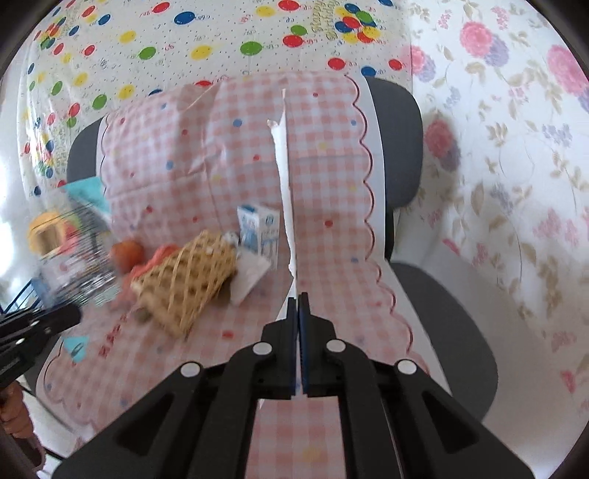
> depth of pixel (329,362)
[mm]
Roughly 74 mm.
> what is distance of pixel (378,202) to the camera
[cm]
Roughly 38 cm.
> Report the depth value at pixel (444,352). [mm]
Roughly 213 mm.
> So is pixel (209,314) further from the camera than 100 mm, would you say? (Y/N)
Y.
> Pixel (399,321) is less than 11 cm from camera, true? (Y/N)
N.
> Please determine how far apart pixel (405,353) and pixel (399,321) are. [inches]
Roughly 2 in.
